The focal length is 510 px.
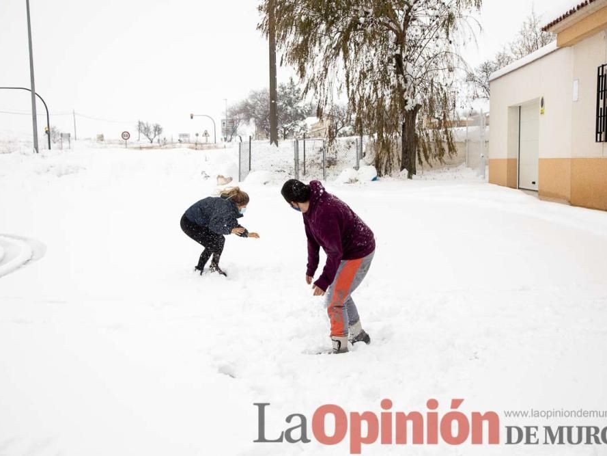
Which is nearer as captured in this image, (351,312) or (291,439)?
(291,439)

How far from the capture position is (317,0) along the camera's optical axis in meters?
17.1

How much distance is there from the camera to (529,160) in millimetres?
14626

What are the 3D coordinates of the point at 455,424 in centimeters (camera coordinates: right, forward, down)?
(89, 301, 115)

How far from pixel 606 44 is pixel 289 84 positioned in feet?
125

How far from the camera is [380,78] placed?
17.5m

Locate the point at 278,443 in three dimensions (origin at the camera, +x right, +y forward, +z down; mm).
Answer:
(-136, 2837, 1187)

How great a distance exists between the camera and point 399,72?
17.5 meters

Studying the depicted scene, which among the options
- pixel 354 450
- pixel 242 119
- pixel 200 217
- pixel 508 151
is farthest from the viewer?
pixel 242 119

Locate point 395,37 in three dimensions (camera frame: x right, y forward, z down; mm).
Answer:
(3146, 17512, -6480)

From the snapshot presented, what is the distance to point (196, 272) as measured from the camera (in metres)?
6.83

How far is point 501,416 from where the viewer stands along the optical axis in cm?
303

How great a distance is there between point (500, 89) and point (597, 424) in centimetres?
1445

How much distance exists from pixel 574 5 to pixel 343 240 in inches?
362

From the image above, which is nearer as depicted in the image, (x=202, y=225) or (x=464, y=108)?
(x=202, y=225)

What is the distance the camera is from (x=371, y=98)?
17767 mm

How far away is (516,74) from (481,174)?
4.89 m

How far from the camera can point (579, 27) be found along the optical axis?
1040 cm

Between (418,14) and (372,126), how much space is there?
412 cm

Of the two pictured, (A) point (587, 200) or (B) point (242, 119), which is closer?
(A) point (587, 200)

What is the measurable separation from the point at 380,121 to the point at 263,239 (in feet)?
32.9

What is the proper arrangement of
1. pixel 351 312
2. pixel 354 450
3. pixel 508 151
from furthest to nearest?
pixel 508 151 > pixel 351 312 > pixel 354 450

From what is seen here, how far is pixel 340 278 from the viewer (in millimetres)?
3912
